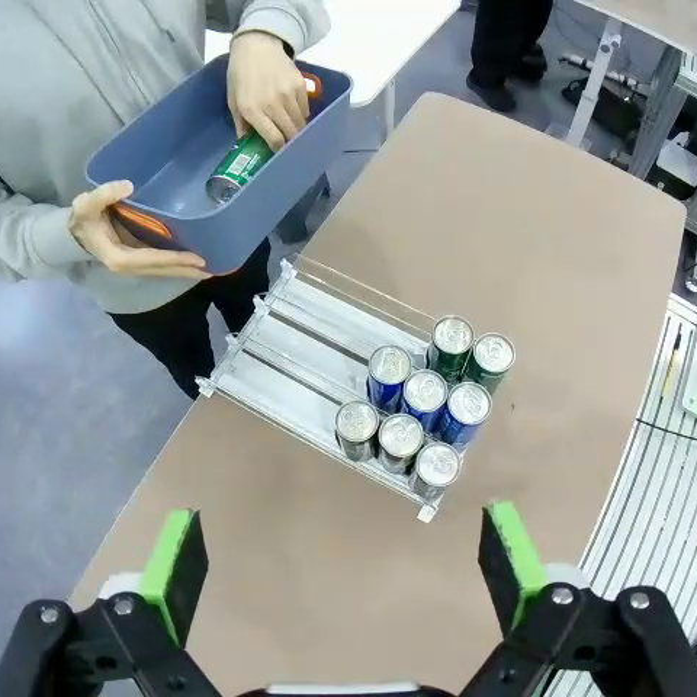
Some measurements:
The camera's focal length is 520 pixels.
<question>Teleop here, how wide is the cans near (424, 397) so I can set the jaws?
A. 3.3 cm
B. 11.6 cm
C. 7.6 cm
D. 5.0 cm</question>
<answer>D. 5.0 cm</answer>
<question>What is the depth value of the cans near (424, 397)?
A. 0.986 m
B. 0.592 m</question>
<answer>B. 0.592 m</answer>
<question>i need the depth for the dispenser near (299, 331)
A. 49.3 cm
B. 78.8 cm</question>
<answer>B. 78.8 cm</answer>
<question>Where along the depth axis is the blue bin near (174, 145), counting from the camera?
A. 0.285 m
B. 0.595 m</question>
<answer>B. 0.595 m</answer>
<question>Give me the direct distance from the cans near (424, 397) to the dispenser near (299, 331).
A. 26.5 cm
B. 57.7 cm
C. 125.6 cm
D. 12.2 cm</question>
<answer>A. 26.5 cm</answer>
